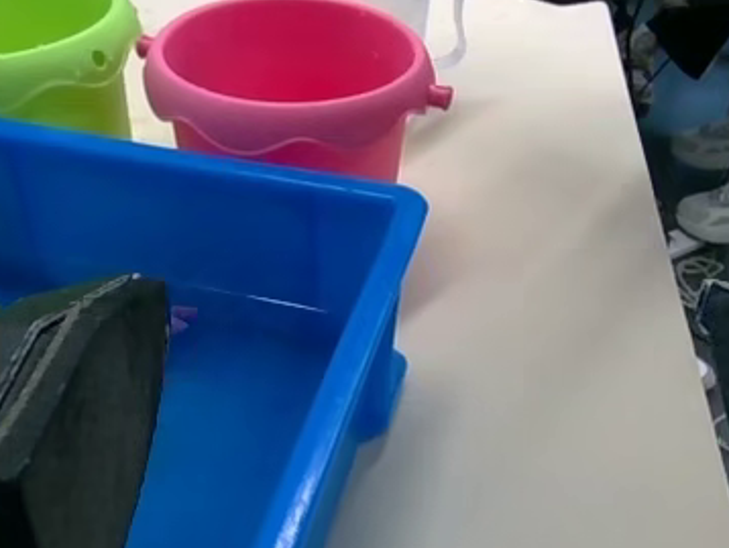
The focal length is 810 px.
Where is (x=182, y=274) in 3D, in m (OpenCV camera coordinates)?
(-0.071, 0.000, 0.314)

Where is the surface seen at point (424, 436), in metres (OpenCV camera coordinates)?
(0.022, 0.061, 0.296)

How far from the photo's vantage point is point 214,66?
0.370 meters

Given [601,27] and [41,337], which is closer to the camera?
[41,337]

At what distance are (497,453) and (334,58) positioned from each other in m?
0.198

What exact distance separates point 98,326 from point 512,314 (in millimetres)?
295

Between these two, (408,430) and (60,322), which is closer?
(60,322)

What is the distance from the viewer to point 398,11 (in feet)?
1.501

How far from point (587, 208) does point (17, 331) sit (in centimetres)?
37.7

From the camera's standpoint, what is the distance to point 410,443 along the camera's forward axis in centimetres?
29.4

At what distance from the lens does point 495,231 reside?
0.400 meters

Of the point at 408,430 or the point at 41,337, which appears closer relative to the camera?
the point at 41,337

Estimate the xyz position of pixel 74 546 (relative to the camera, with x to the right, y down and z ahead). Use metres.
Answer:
(-0.025, 0.023, 0.066)

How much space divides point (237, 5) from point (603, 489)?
0.262 m

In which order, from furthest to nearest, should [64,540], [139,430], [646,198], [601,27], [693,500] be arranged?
1. [601,27]
2. [646,198]
3. [693,500]
4. [139,430]
5. [64,540]

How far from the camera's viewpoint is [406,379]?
0.318m

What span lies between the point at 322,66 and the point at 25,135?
0.467ft

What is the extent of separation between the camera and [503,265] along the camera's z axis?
380mm

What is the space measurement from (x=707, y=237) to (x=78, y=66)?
4.280 ft

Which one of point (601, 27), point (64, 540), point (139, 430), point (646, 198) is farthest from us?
point (601, 27)

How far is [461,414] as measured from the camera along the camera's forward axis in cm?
30.6

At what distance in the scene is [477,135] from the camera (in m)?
0.472

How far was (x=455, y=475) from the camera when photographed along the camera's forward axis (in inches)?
11.17
